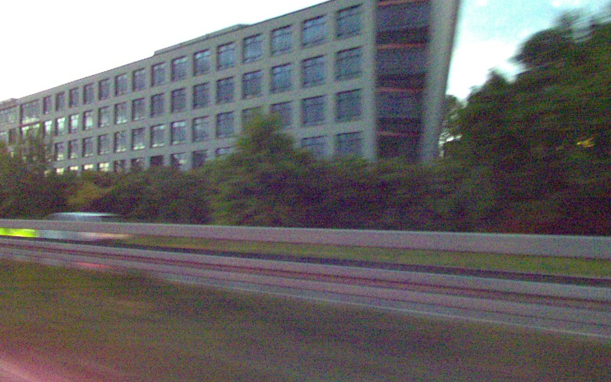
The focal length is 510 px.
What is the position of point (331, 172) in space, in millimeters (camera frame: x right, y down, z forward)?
(1536, -1095, 31730)

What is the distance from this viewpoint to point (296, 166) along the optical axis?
30.4 metres

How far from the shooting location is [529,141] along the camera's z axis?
104 ft

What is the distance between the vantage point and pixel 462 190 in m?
29.2

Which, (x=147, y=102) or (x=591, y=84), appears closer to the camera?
(x=591, y=84)

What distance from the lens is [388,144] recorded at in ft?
138

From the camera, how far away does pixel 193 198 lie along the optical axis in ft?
126

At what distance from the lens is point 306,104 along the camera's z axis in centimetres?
4520

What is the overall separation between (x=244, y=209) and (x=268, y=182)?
4.69 metres

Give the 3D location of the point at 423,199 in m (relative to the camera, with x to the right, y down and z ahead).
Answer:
(6.73, 0.48, 30.46)

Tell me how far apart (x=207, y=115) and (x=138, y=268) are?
1759 inches

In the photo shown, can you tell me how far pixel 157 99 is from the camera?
56.6m

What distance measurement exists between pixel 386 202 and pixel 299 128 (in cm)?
1568

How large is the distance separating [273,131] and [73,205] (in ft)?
68.5

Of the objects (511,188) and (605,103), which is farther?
(511,188)

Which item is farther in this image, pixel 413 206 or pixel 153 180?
pixel 153 180

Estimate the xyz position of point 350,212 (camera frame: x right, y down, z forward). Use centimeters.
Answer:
(267, 124, 3138)

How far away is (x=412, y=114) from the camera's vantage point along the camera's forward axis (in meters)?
42.2

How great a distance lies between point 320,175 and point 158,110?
120 ft

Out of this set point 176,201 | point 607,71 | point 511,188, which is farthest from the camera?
point 176,201

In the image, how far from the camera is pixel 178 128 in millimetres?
53615

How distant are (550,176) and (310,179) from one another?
13.0 m

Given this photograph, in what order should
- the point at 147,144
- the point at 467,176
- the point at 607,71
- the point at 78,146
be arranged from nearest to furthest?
the point at 607,71
the point at 467,176
the point at 147,144
the point at 78,146
